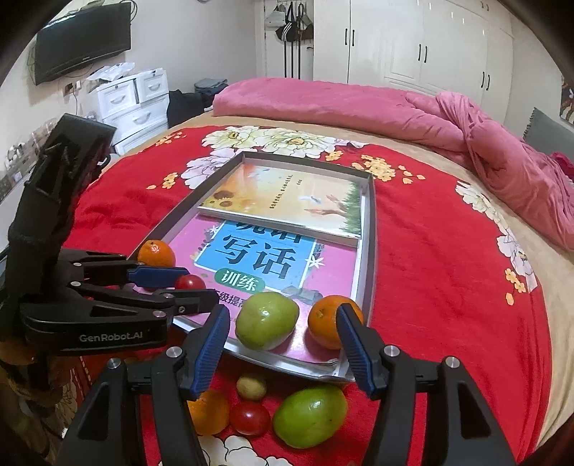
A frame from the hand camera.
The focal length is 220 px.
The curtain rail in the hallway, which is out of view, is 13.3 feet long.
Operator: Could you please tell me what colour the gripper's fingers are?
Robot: The gripper's fingers are black.
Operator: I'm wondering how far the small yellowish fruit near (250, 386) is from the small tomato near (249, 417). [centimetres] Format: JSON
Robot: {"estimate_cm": 2.4}
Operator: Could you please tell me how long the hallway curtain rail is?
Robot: The hallway curtain rail is 13.3 feet long.
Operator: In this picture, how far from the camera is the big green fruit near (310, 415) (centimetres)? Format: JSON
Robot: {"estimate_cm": 10.7}
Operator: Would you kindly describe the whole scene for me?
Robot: A black gripper is held over a bed with a floral cover, where a shallow open box holds some fruit and a flat panel with a picture on it. More fruit lies on the bed in front of the box. White cupboards and a set of drawers stand in the background.
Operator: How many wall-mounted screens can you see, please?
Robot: Just one.
